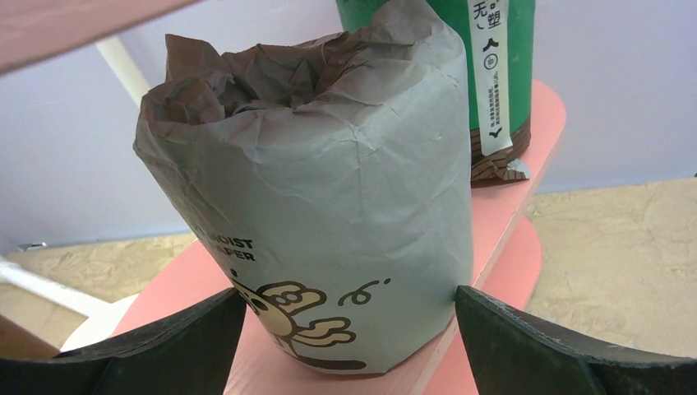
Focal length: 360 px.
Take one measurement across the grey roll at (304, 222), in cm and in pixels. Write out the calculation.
Real size ≈ 12.1 cm
Opposite edges: (297, 45), (311, 367)
Size in pixels = √((311 − 297)² + (367 − 45)²) = 322 px
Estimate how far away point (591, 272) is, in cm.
37.5
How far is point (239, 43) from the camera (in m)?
0.385
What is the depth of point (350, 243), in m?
0.099
